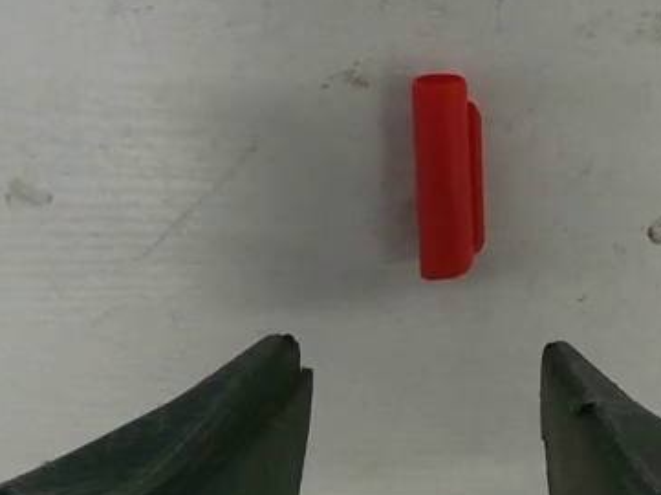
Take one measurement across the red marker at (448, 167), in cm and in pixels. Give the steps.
Real size ≈ 4.2 cm
Endpoints: (445, 75), (453, 277)
Size in pixels = √((453 − 445)² + (277 − 75)²) = 202 px
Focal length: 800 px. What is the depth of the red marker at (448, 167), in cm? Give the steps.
Depth = focal length × real size / size in pixels = 800 × 4.2 / 202 = 16.6 cm
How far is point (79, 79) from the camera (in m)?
0.152
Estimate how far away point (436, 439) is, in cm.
20.0
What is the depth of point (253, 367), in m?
0.123
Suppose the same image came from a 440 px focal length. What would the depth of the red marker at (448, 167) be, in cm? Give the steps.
Depth = focal length × real size / size in pixels = 440 × 4.2 / 202 = 9.1 cm
